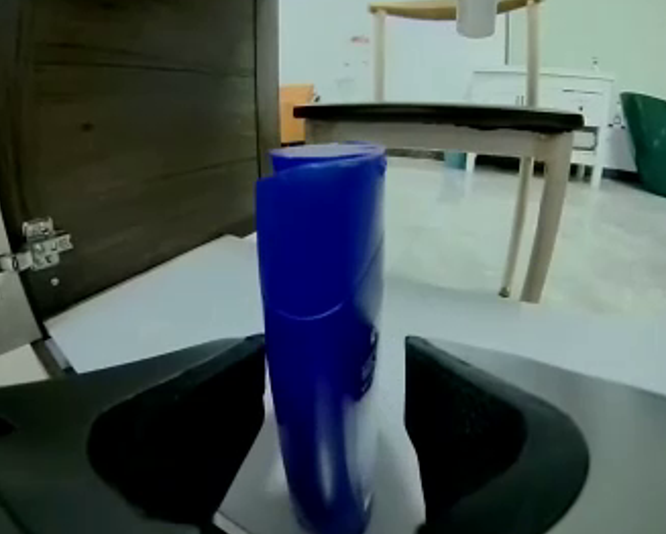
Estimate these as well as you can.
Prompt: What distance separates point 123,74 from the white shelf located at 176,288?
A: 0.248 m
B: 0.399 m
Response: A: 0.248 m

Prompt: Depth to the white shelf located at 176,288, please.
A: 0.235 m
B: 0.164 m
C: 0.482 m
D: 0.337 m
Response: D: 0.337 m

Prompt: how far point 581,206 from point 310,115
A: 1.531 m
B: 0.699 m
Response: A: 1.531 m

Prompt: I'd like the distance from the camera to point 581,206.
A: 0.679 m
B: 1.252 m
C: 0.200 m
D: 0.369 m
Response: B: 1.252 m

Prompt: How far off is point 137,157 from whoever took this picture?
A: 1.318 m
B: 0.306 m
C: 0.635 m
D: 2.732 m
Response: B: 0.306 m

